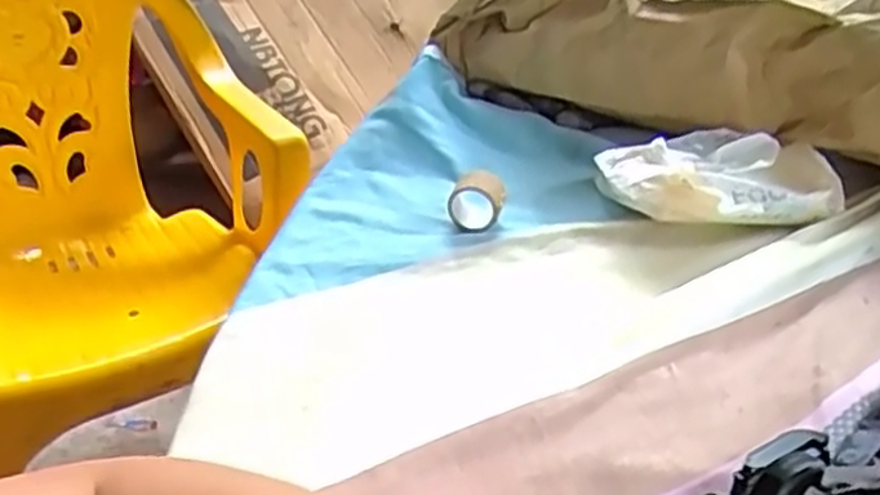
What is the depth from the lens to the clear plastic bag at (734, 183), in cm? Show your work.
Edges: (594, 180), (844, 188)
Actual size across the line of sight ≈ 16.4 cm
Size in pixels = √((844 - 594)² + (188 - 180)²) = 250 px
Focal length ≈ 870 px
Depth = focal length · actual size / size in pixels = 870 · 16.4 / 250 = 57.1 cm
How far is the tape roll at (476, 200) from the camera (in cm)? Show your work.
Edges: (477, 169), (477, 232)
Actual size across the line of sight ≈ 4.0 cm
Size in pixels = 232 - 169 = 63 px
Depth = focal length · actual size / size in pixels = 870 · 4.0 / 63 = 55.2 cm
